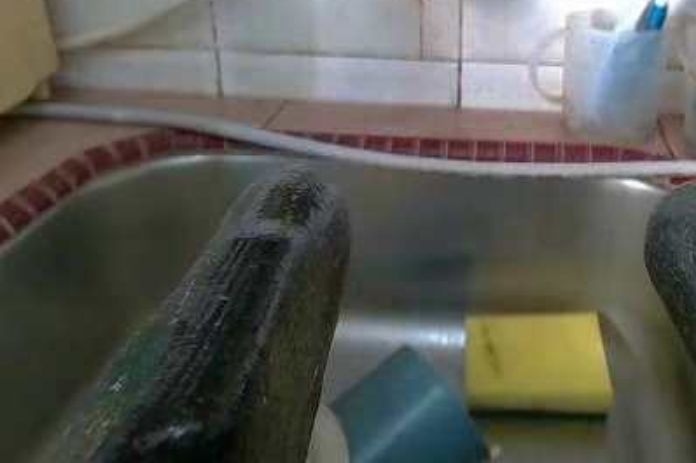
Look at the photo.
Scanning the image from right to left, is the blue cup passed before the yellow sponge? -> no
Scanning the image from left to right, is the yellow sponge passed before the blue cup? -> no
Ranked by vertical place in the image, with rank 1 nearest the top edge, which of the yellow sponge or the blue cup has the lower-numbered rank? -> the yellow sponge
